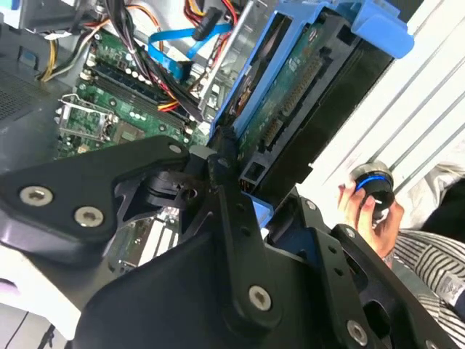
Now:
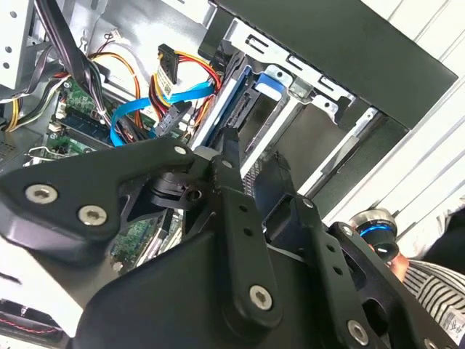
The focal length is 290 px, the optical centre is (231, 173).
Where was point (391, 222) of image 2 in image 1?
[388, 174]
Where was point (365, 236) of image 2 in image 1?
[363, 186]
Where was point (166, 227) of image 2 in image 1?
hidden
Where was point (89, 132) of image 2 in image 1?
[117, 78]
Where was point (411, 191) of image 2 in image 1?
[406, 144]
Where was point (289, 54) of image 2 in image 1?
out of view
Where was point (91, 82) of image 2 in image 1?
[125, 22]
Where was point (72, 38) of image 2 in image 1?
out of view
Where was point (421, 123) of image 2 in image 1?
[413, 77]
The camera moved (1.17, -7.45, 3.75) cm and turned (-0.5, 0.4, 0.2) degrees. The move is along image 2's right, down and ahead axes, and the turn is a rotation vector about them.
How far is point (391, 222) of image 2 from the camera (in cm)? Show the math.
Same point in image 1: (388, 174)
Lens distortion: small
Corrected for the turn = (388, 174) rotated by (0.5, -0.4, -0.2) degrees = (385, 171)
Parallax in y = 171 - 222 = -51 px
Pixels from centre = 171 - 173 = -2 px
Depth = (focal length * move down - pixels from centre * move ahead) / parallax = (290 * (-7.45) - (-2) * 3.75) / (-51) = (-2160.5 - (-7.5)) / (-51) = -2153 / (-51) = 42.2 cm
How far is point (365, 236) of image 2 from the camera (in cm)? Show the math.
Same point in image 1: (363, 186)
Lens distortion: small
Corrected for the turn = (363, 186) rotated by (0.5, -0.4, -0.2) degrees = (361, 183)
Parallax in y = 183 - 236 = -53 px
Pixels from centre = 183 - 173 = 10 px
Depth = (focal length * move down - pixels from centre * move ahead) / parallax = (290 * (-7.45) - 10 * 3.75) / (-53) = (-2160.5 - 37.5) / (-53) = -2198 / (-53) = 41.5 cm
